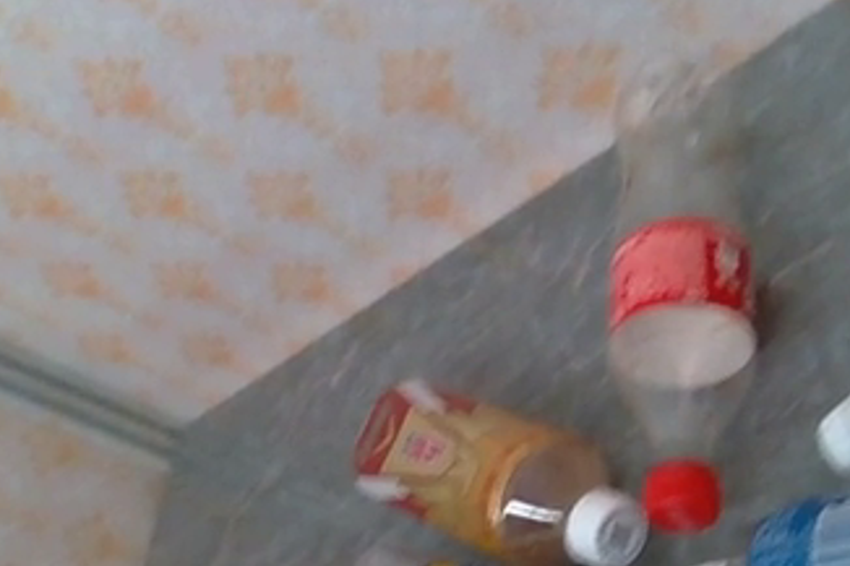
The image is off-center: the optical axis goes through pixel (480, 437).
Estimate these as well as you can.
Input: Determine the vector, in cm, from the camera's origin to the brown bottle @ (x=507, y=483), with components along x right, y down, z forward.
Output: (1.2, 2.0, 43.9)
